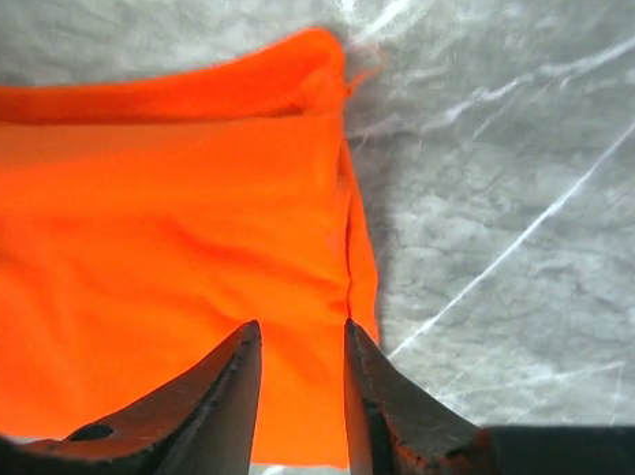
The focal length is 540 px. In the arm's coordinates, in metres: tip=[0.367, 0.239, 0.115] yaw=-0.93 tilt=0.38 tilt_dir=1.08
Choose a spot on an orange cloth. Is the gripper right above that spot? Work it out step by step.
Orange cloth: pixel (119, 223)
Going straight down, the gripper lands at: (340, 220)
Error right in the image ≈ -0.095 m
Error up in the image ≈ -0.007 m
Image right, in the arm's axes = (cos(yaw), sin(yaw)) = (cos(-0.93), sin(-0.93)) = (0.598, -0.802)
Image up, in the arm's axes = (-sin(yaw), cos(yaw)) = (0.802, 0.598)
Move = error right * image right + error up * image up = -0.095 * (0.598, -0.802) + (-0.007) * (0.802, 0.598) = (-0.062, 0.072) m
New position = tip + move = (0.367, 0.239) + (-0.062, 0.072) = (0.305, 0.311) m
Distance to move = sqrt((-0.062)^2 + 0.072^2) = 0.095 m
Lined up (within 0.02 m)? 0.095 >= 0.02, so no
